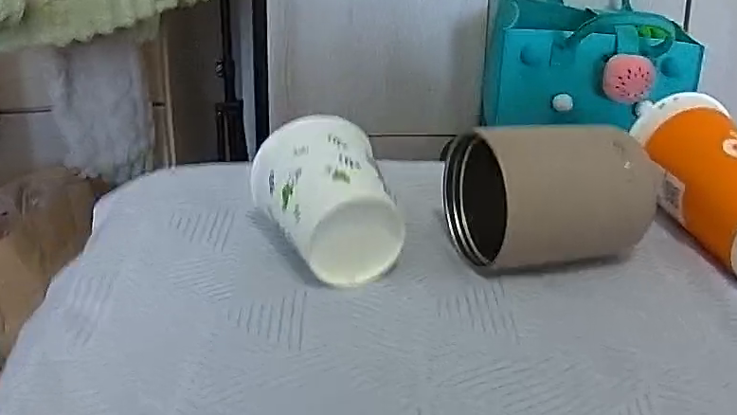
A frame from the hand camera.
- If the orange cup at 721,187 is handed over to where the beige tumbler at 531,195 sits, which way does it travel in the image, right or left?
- left
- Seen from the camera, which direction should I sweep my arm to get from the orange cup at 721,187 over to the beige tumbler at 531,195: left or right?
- left
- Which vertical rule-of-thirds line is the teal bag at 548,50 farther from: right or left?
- left
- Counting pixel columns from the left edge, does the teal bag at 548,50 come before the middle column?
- no
